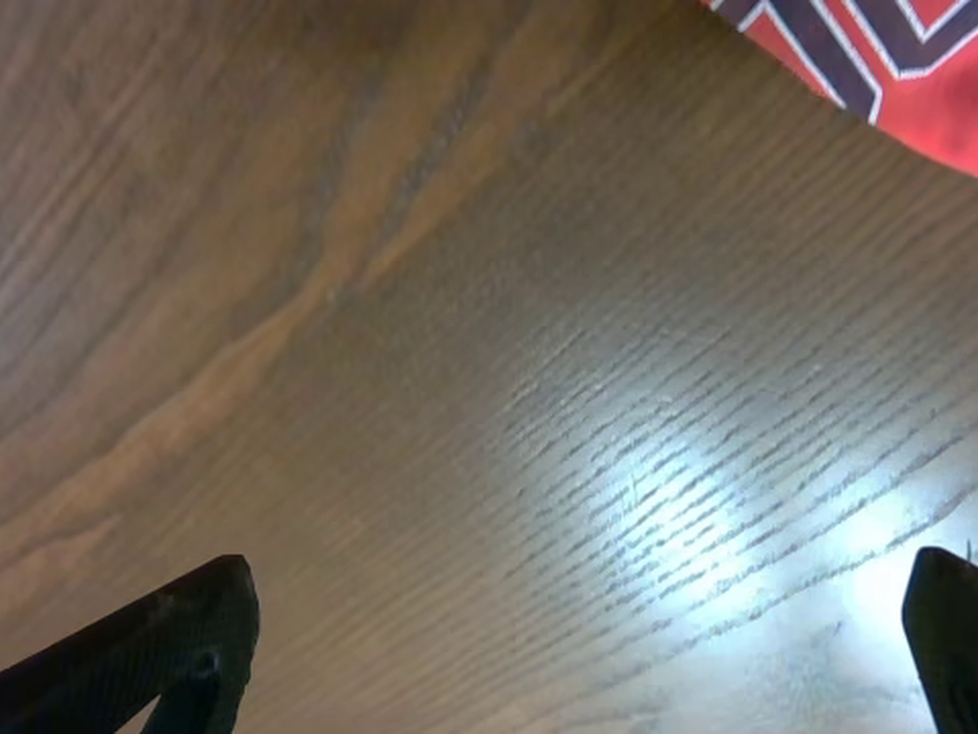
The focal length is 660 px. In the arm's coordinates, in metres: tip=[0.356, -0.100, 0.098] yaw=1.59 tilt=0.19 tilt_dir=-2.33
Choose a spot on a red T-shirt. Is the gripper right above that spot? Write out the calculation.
Red T-shirt: at (972, 74)
Where the gripper would land: (625, 374)
Error right in the image ≈ 0.080 m
Error up in the image ≈ 0.081 m
Image right, in the arm's axes = (cos(yaw), sin(yaw)) = (cos(1.59), sin(1.59)) = (-0.019, 1.000)
Image up, in the arm's axes = (-sin(yaw), cos(yaw)) = (-1.000, -0.019)
Move = error right × image right + error up × image up = 0.080 × (-0.019, 1.000) + 0.081 × (-1.000, -0.019) = (-0.083, 0.078) m
New position = tip + move = (0.356, -0.100) + (-0.083, 0.078) = (0.273, -0.022) m
Length of the move = √((-0.083)² + 0.078²) = 0.114 m
Lined up (within 0.02 m)? 0.114 ≥ 0.02, so no
